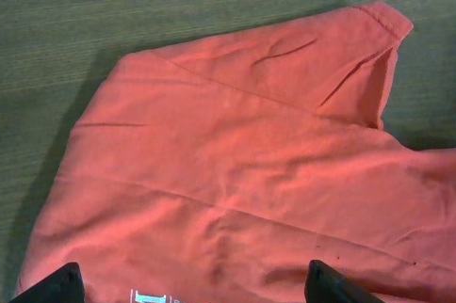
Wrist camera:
Compute the lateral displacement of the red fabric at (236, 174) from the center of the fingertips.
Answer: right: 3.3 cm
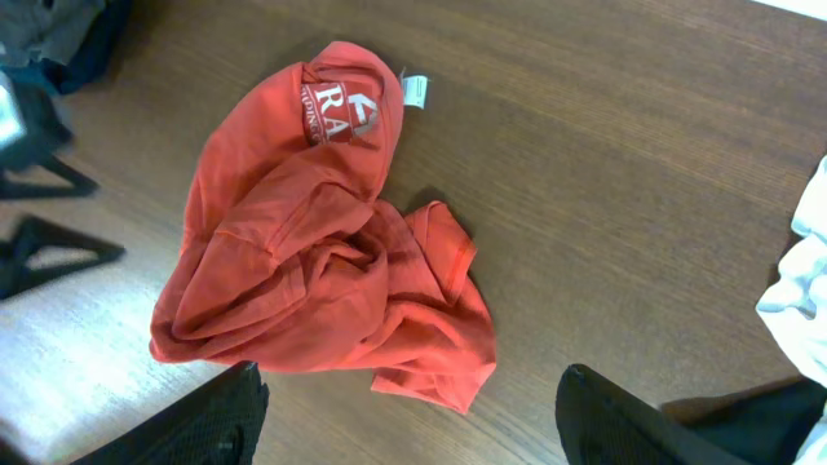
Compute the lateral displacement of the red fabric at (319, 284) from the center of the fingertips.
Answer: left: 7.0 cm
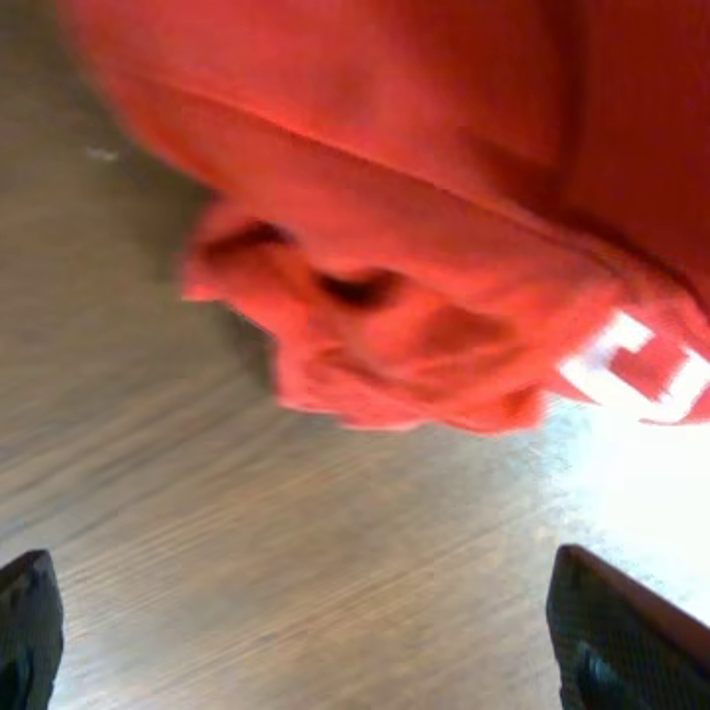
Compute the lateral displacement of the red fabric at (529, 178) from the center of the fingertips.
Answer: right: 4.0 cm
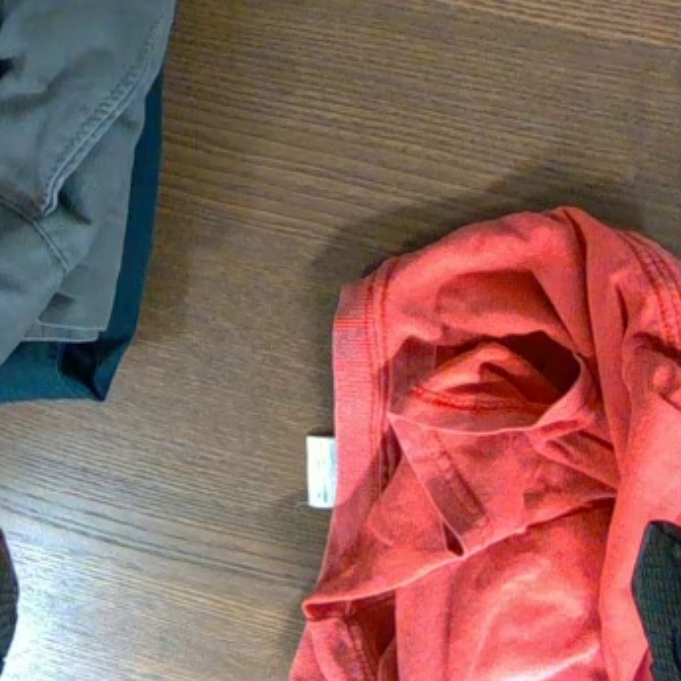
Compute the lateral displacement of the black garment at (54, 370) from the center of the fingertips.
Answer: left: 10.7 cm
